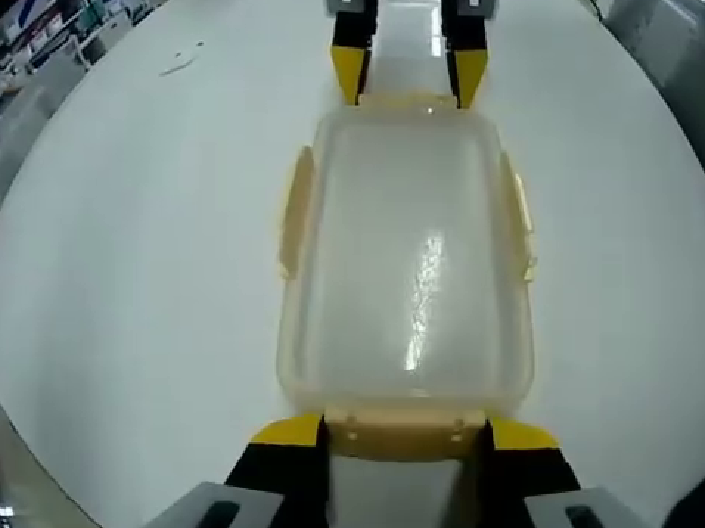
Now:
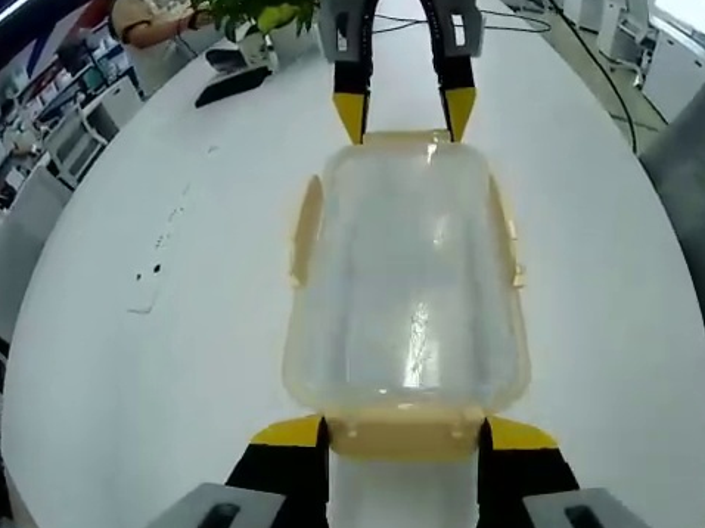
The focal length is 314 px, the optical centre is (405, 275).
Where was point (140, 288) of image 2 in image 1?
[178, 60]
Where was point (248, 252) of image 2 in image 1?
[293, 18]
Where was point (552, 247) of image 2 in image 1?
[528, 25]
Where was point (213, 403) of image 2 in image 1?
[245, 79]
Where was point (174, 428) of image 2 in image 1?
[193, 110]
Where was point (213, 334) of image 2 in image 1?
[255, 50]
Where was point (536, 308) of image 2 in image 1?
[519, 40]
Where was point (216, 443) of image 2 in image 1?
[239, 99]
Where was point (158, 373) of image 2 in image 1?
[188, 87]
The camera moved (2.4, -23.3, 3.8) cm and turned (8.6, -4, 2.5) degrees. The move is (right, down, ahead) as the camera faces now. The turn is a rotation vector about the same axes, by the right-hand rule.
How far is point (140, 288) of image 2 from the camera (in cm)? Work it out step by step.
Same point in image 1: (178, 60)
Lens distortion: too large to triangulate
Depth by eye ≈ 26.1 cm
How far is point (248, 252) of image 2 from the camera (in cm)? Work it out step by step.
Same point in image 1: (293, 18)
Lens distortion: too large to triangulate
Depth by eye ≈ 26.9 cm
